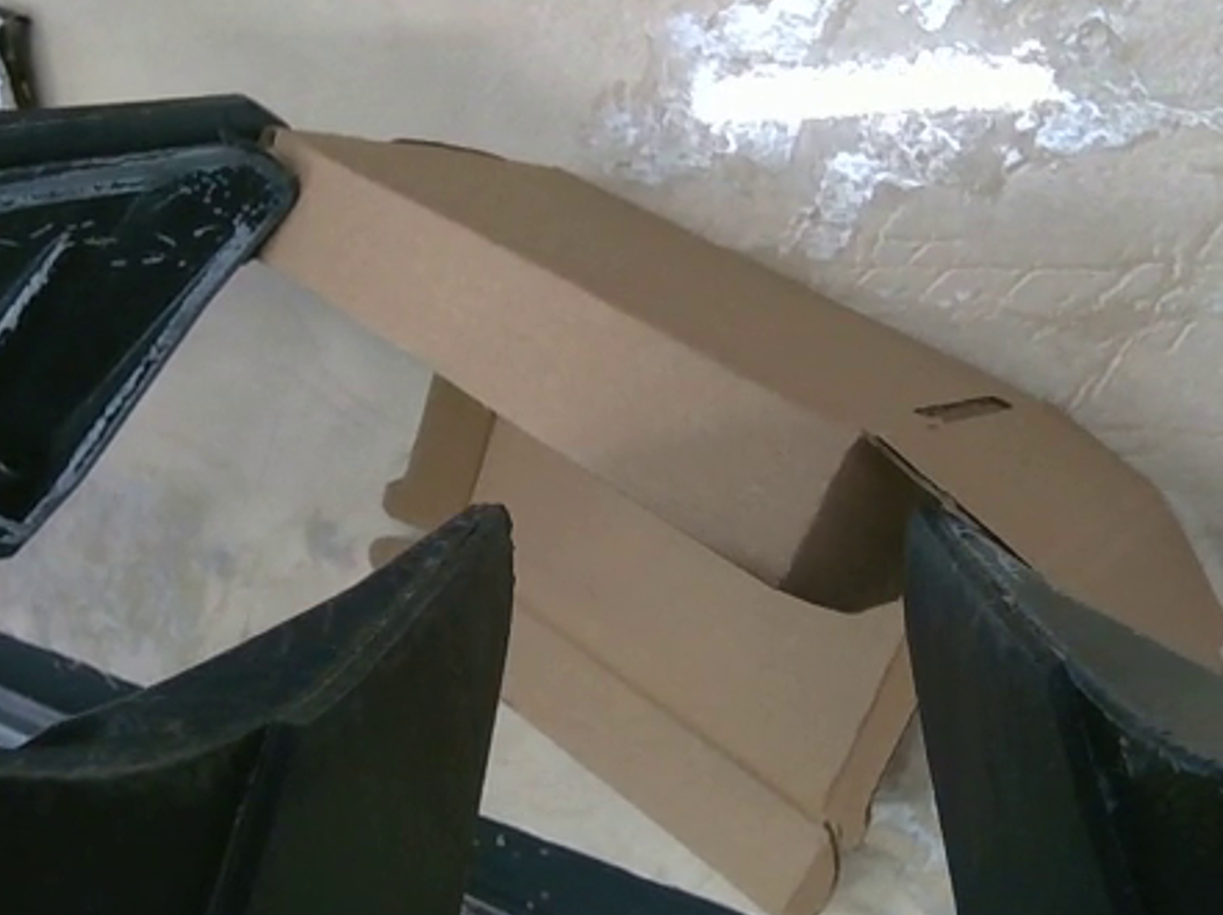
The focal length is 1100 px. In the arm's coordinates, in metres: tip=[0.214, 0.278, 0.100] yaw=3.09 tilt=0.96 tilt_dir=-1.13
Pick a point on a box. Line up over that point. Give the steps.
Box: at (711, 442)
Spot straight below the gripper: (703, 527)
Error right in the picture ≈ 0.000 m
Error up in the picture ≈ 0.012 m
Picture right, in the arm's axes = (cos(yaw), sin(yaw)) = (cos(3.09), sin(3.09)) = (-0.999, 0.052)
Picture up, in the arm's axes = (-sin(yaw), cos(yaw)) = (-0.052, -0.999)
Move = error right × picture right + error up × picture up = 0.000 × (-0.999, 0.052) + 0.012 × (-0.052, -0.999) = (-0.001, -0.012) m
Goal = tip + move = (0.214, 0.278) + (-0.001, -0.012) = (0.213, 0.266) m
Length of the move = √((-0.001)² + (-0.012)²) = 0.012 m
Already lined up (within 0.02 m)? 0.012 < 0.02, so yes
